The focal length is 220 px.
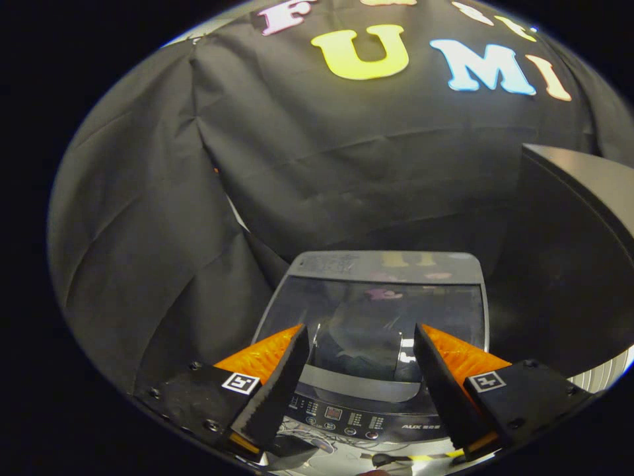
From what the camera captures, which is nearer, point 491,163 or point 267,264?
point 491,163

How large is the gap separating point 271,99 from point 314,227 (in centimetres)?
54.4

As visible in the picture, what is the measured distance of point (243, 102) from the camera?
0.545 meters

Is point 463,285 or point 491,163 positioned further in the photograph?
point 491,163

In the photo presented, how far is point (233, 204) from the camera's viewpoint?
0.727 metres

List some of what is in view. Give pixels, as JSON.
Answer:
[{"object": "washing machine lid", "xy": [373, 311]}, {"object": "big dark curved panel", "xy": [597, 251]}, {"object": "control panel", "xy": [359, 416]}]

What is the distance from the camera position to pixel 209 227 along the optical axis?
658mm

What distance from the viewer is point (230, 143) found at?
0.613m

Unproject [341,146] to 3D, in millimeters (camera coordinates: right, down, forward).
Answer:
(66, -340, 641)

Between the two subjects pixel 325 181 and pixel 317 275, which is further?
pixel 325 181

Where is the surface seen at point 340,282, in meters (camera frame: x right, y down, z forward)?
(0.039, 0.089, 0.368)

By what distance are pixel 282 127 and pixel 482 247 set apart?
0.912 m

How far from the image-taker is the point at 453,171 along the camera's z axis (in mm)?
589

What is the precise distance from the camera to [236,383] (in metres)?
0.067

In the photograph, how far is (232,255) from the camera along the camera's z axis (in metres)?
0.717

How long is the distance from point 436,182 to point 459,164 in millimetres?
116

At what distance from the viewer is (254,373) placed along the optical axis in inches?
3.26

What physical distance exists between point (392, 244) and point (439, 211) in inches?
8.83
